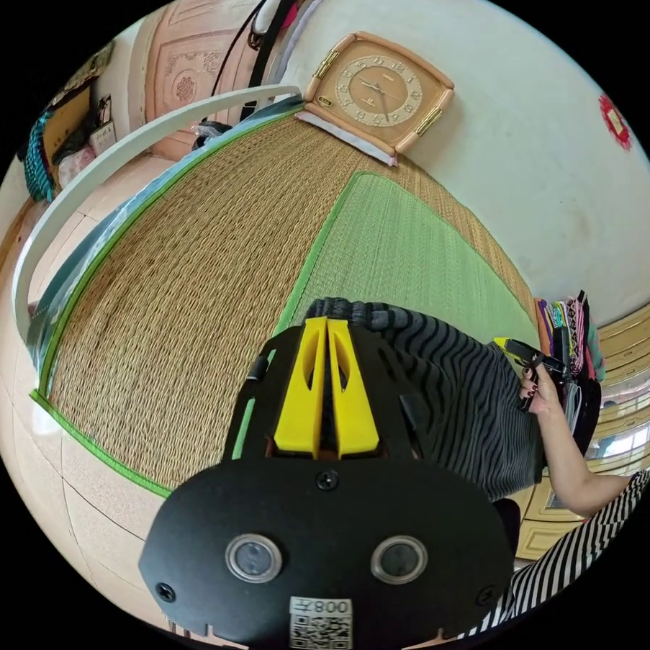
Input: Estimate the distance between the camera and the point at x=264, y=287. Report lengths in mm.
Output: about 253 millimeters
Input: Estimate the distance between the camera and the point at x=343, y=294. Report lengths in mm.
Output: about 299 millimeters
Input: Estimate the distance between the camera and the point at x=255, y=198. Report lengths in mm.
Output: about 287 millimeters
